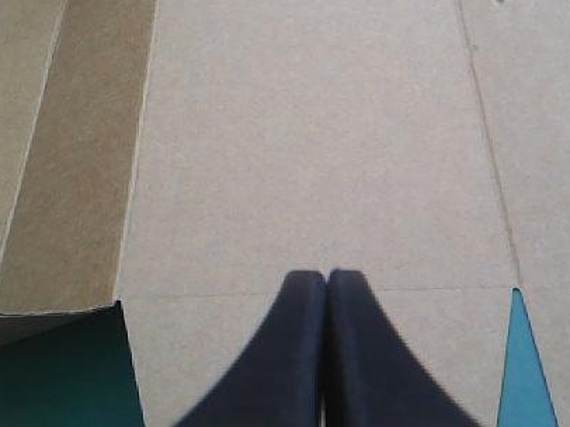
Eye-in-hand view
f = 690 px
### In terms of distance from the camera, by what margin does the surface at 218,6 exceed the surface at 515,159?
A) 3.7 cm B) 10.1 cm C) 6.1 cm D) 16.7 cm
C

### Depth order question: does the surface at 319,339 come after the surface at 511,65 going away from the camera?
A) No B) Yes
A

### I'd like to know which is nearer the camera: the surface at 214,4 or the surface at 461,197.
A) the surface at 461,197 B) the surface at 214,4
A

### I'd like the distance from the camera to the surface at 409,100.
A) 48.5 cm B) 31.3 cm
B

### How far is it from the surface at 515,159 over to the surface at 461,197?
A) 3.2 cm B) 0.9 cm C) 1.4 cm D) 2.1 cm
A

